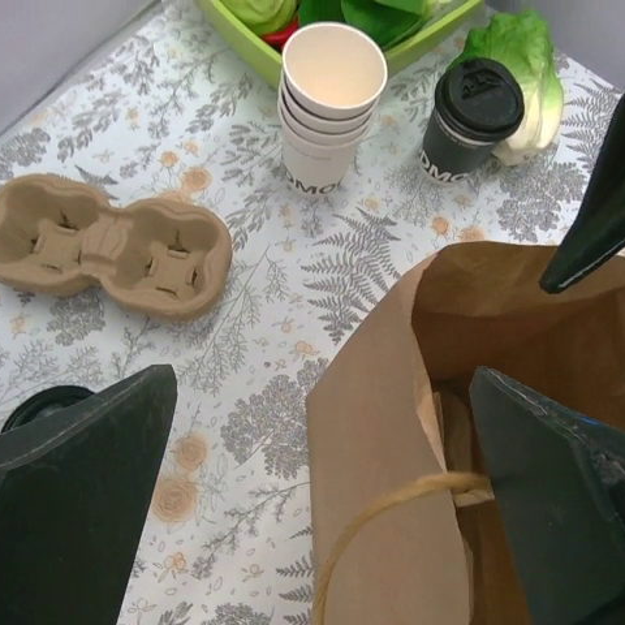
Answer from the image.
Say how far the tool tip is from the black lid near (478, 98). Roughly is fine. approximately 43 centimeters
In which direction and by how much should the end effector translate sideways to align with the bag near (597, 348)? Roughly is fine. 14 centimeters to the right
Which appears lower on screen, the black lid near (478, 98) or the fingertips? the fingertips
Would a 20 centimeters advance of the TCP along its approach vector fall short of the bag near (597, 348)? nope
